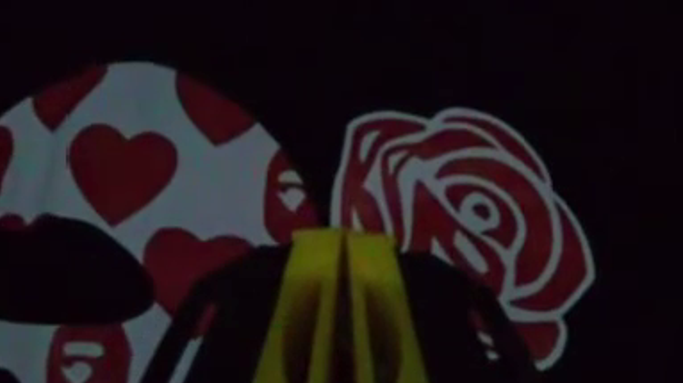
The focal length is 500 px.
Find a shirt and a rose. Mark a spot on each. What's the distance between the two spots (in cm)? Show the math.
Shirt: at (657, 102), depth ~ 24.2 cm
Rose: at (469, 207), depth ~ 21.8 cm
Difference in the image plane ~ 13.3 cm
Depth difference = 24.2 - 21.8 = 2.4 cm
Distance = sqrt(difference in the image plane**2 + depth difference**2) = sqrt(13.3**2 + 2.4**2) = 13.5 cm
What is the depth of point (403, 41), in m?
0.244
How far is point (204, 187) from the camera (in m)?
0.212
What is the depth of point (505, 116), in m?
0.234
